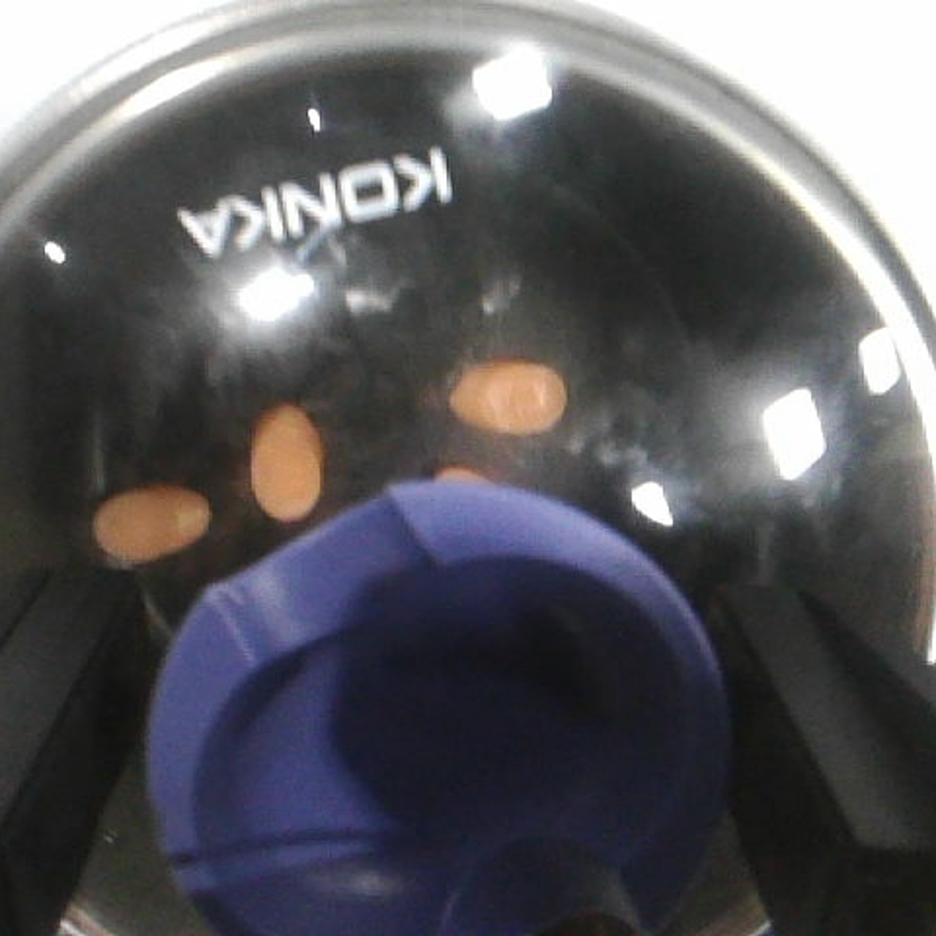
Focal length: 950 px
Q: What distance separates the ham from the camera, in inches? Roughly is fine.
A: About 9 inches
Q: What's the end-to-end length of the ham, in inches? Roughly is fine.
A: About 1 inch
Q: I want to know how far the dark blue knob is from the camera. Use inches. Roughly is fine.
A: About 4 inches
